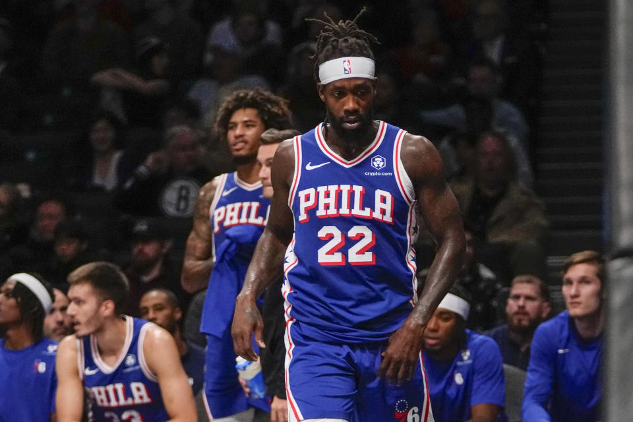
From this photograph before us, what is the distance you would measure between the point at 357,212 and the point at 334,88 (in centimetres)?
46

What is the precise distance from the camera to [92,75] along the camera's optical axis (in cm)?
2195

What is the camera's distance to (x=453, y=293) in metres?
11.6

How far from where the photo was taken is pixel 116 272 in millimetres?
11383

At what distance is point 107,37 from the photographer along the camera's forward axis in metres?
22.0

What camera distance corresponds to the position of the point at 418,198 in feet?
25.2

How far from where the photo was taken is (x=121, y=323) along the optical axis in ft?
36.7

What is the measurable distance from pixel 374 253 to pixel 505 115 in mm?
12254

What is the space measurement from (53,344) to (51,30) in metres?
10.8

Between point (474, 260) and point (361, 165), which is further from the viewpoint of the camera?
point (474, 260)

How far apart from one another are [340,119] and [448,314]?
158 inches

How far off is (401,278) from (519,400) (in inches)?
200

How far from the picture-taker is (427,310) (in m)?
7.29

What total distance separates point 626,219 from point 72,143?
1757 centimetres

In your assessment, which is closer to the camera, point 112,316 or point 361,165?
point 361,165

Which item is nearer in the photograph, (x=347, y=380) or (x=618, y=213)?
(x=618, y=213)

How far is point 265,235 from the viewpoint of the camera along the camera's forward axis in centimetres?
822

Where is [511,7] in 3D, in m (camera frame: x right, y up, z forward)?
(2.10, 2.19, 22.39)

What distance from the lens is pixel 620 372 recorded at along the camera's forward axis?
304cm

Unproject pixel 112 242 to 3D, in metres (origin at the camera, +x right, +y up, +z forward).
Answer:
(-1.78, -0.28, 18.06)

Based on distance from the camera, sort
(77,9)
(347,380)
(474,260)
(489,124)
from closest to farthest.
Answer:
(347,380)
(474,260)
(489,124)
(77,9)

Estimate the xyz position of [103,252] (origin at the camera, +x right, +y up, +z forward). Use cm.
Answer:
(-174, -34, 1698)

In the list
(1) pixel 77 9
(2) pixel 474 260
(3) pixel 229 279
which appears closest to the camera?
(3) pixel 229 279
